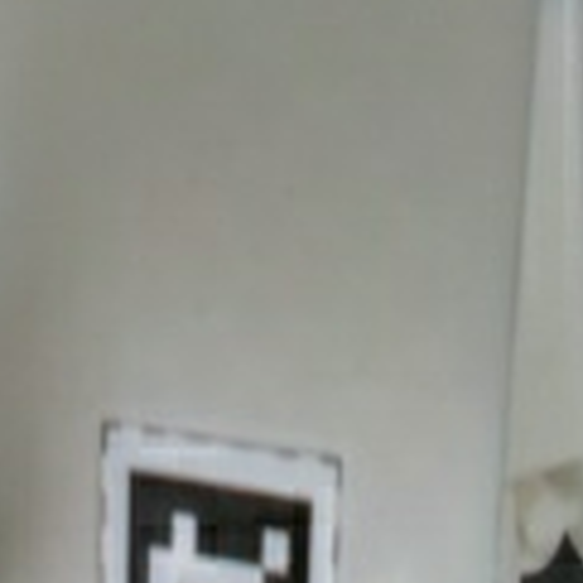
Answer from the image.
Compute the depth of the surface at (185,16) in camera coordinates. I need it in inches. 3 in.
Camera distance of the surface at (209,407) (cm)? 8 cm.
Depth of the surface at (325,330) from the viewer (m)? 0.08 m.
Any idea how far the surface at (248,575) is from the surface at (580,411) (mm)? 69 mm.
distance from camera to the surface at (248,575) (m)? 0.09 m.
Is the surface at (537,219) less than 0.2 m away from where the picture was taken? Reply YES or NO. YES.
